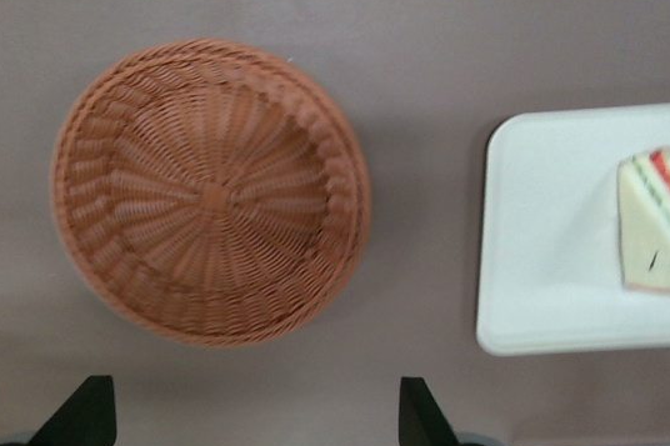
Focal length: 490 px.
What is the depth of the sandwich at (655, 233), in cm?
48.3
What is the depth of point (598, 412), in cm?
58.5
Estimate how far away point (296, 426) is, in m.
0.598
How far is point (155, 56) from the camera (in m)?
0.400
